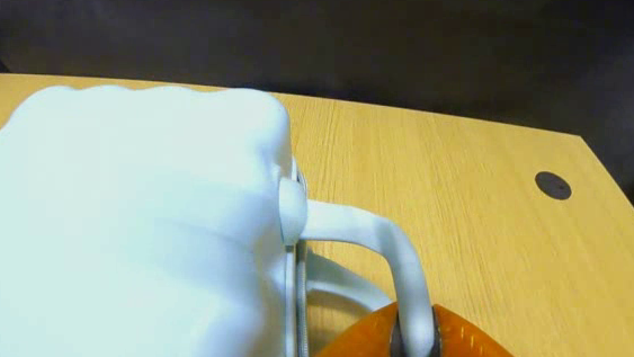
Locate the table and estimate the distance from the camera (inches). Answer "none" if you can't see it.
=> (491, 222), 12.6 in
